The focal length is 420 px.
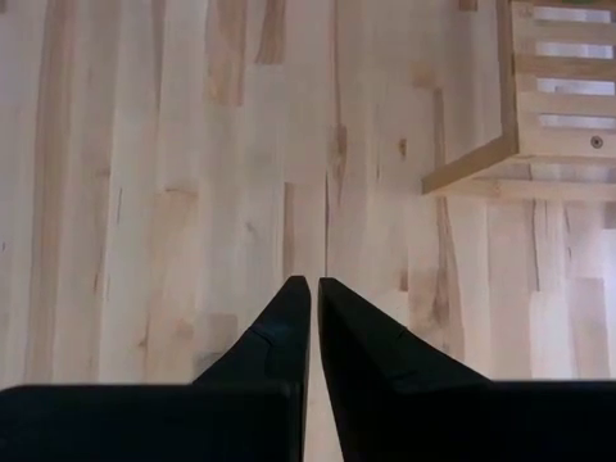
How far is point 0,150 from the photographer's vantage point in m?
0.40

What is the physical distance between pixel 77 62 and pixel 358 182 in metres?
0.32

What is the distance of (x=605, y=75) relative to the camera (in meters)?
0.30

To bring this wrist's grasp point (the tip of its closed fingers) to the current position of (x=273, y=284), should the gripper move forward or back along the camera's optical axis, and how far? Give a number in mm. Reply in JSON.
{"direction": "forward", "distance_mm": 312}

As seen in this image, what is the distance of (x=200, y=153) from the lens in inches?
16.72

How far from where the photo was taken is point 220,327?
0.41 meters

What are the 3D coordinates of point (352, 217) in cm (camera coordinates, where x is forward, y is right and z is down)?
(43.9, 4.5, -1.4)

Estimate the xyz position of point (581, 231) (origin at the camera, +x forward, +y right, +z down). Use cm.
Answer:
(47.1, 29.8, 0.1)

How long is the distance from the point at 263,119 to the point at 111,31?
0.613 feet

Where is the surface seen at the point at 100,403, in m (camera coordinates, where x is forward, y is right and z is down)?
(0.034, -0.017, 0.014)

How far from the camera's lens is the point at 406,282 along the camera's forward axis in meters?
0.44

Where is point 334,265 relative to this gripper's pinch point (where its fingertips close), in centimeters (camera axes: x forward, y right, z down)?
(32.2, 2.3, 1.7)

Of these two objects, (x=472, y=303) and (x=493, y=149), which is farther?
(x=472, y=303)

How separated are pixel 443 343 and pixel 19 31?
546mm

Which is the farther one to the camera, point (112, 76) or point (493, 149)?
point (112, 76)

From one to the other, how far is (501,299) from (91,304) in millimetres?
418

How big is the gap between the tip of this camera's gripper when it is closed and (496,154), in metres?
0.26

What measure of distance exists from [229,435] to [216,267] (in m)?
0.39

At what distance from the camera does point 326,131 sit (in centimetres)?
44.5

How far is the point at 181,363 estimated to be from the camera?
1.321ft

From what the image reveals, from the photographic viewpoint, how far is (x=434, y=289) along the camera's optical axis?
0.44 meters

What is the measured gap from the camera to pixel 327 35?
45.5 cm

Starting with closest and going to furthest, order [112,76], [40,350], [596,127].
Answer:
[596,127]
[40,350]
[112,76]

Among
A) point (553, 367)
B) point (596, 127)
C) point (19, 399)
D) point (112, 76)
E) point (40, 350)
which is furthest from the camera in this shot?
point (553, 367)

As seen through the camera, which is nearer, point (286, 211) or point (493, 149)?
point (493, 149)

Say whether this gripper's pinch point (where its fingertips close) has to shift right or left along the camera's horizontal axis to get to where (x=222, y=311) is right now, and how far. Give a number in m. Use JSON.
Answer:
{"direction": "left", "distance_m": 0.089}

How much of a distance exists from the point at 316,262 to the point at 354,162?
114mm
